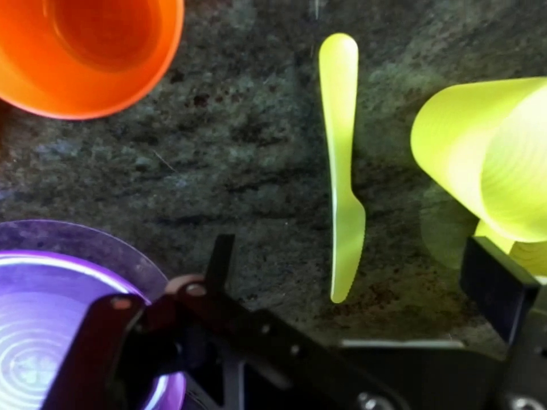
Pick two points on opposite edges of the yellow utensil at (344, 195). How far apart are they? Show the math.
Actual size ≈ 16.6 cm
Edges: (337, 33), (349, 290)
Size in the image = √((349 - 337)² + (290 - 33)²) = 257 px
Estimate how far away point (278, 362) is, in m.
0.081
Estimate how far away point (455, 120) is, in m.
0.206
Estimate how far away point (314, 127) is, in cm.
24.7
